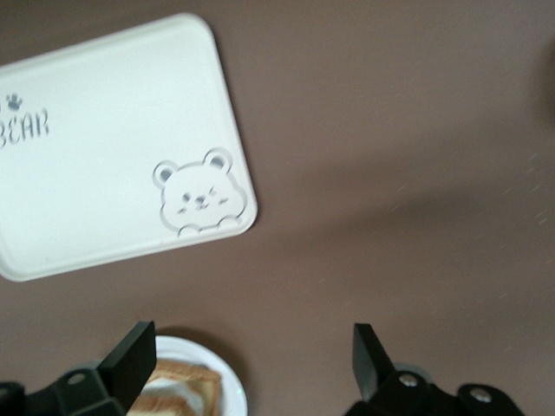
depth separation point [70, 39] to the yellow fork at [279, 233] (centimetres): yellow fork not visible
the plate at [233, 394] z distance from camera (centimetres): 47.5
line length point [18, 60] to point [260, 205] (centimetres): 35.1
